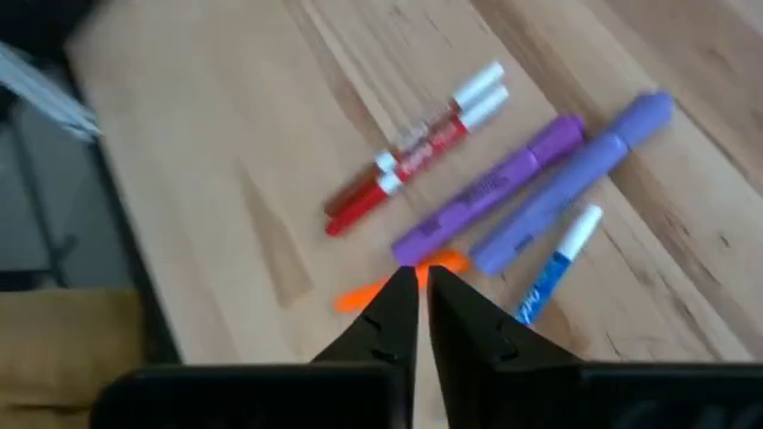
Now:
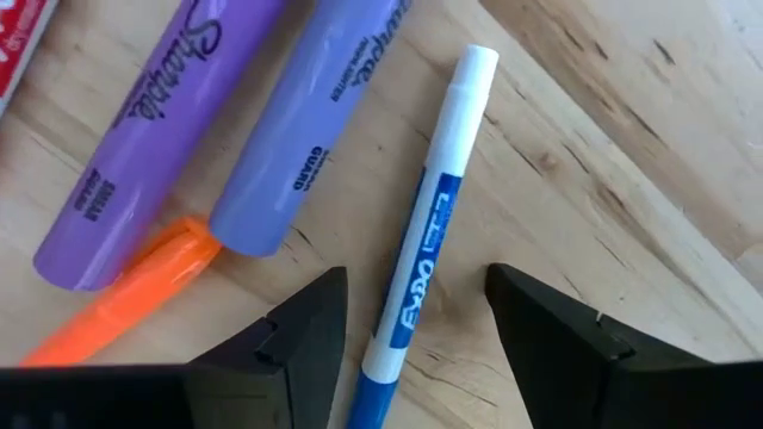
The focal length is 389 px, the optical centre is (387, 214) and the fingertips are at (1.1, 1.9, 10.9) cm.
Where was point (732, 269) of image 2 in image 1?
out of view
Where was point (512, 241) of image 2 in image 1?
[617, 312]
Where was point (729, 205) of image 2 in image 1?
out of view
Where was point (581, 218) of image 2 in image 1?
[659, 312]
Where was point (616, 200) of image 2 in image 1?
[687, 311]
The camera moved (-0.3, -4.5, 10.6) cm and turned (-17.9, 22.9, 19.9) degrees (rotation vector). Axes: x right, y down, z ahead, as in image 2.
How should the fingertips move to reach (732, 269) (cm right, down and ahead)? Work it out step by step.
Match in image 1: out of view, so can't triangulate
Depth by eye ~ 9.8 cm
Right of the camera = (x - centre x) * depth / focal length = (732 - 387) * 9.8 / 389 = 8.7 cm
Down from the camera = (y - centre y) * depth / focal length = (269 - 214) * 9.8 / 389 = 1.4 cm
Offset = (right, down, depth) - fingertips = (8.7, 1.4, 9.8) - (1.1, 1.9, 10.9) = (7.6, -0.5, -1.1) cm
Between the fingers? no
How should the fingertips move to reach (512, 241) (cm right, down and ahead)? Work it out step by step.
Match in image 1: (617, 312)
Lens distortion: small
Corrected for the turn = (617, 312) rotated by (17.9, -22.9, -19.9) degrees = (438, 137)
Disparity in y = 137 - 241 = -104 px
Pixels from centre = 137 - 214 = -77 px
Depth = (focal length * move down - pixels from centre * move ahead) / disparity = (389 * (-4.5) - (-77) * 10.6) / (-104) = (-1750.5 - (-816.2)) / (-104) = -934.3 / (-104) = 9.0 cm
Right of the camera = (x - centre x) * depth / focal length = (512 - 387) * 9.0 / 389 = 2.9 cm
Down from the camera = (y - centre y) * depth / focal length = (241 - 214) * 9.0 / 389 = 0.6 cm
Offset = (right, down, depth) - fingertips = (2.9, 0.6, 9.0) - (1.1, 1.9, 10.9) = (1.8, -1.3, -1.9) cm
Between the fingers? no
